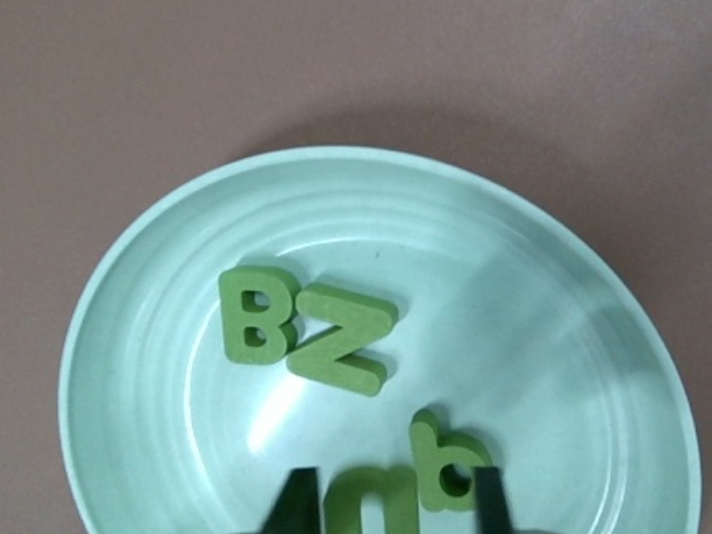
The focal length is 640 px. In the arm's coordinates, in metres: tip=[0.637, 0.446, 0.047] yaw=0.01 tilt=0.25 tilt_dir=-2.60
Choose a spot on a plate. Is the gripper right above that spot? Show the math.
Plate: pixel (519, 354)
Spot straight below the gripper: (426, 427)
Gap right in the image ≈ 0.028 m
Gap up in the image ≈ 0.024 m
Image right, in the arm's axes = (cos(yaw), sin(yaw)) = (cos(0.01), sin(0.01)) = (1.000, 0.010)
Image up, in the arm's axes = (-sin(yaw), cos(yaw)) = (-0.010, 1.000)
Move = gap right * image right + gap up * image up = 0.028 * (1.000, 0.010) + 0.024 * (-0.010, 1.000) = (0.028, 0.024) m
Goal = tip + move = (0.637, 0.446) + (0.028, 0.024) = (0.665, 0.470) m
Distance to move = sqrt(0.028^2 + 0.024^2) = 0.037 m
Lined up (within 0.02 m)? 0.037 >= 0.02, so no
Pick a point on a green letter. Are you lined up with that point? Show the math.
Green letter: pixel (445, 459)
Spot straight below the gripper: (426, 427)
Gap right in the image ≈ 0.006 m
Gap up in the image ≈ -0.010 m
Image right, in the arm's axes = (cos(yaw), sin(yaw)) = (cos(0.01), sin(0.01)) = (1.000, 0.010)
Image up, in the arm's axes = (-sin(yaw), cos(yaw)) = (-0.010, 1.000)
Move = gap right * image right + gap up * image up = 0.006 * (1.000, 0.010) + (-0.010) * (-0.010, 1.000) = (0.006, -0.010) m
Goal = tip + move = (0.637, 0.446) + (0.006, -0.010) = (0.643, 0.436) m
Distance to move = sqrt(0.006^2 + (-0.010)^2) = 0.012 m
Lined up (within 0.02 m)? 0.012 < 0.02, so yes
